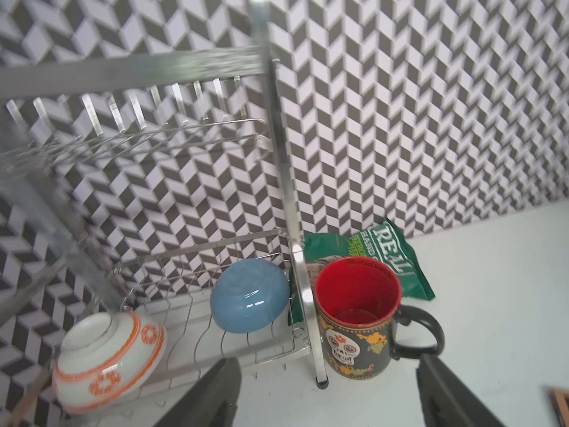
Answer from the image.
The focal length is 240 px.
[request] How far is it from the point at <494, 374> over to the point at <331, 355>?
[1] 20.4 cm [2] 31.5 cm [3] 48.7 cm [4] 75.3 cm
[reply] [1]
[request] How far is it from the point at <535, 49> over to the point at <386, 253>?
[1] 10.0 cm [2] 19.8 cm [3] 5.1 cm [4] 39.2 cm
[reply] [4]
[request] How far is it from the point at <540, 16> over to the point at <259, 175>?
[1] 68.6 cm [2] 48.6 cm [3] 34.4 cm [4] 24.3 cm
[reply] [2]
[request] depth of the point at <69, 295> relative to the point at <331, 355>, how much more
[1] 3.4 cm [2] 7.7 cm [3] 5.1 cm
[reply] [2]
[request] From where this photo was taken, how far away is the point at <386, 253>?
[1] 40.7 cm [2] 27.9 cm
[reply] [1]
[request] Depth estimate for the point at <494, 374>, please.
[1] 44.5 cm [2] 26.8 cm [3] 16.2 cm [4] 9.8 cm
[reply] [2]
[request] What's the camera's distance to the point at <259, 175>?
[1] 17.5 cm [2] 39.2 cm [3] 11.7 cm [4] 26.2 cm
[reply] [2]
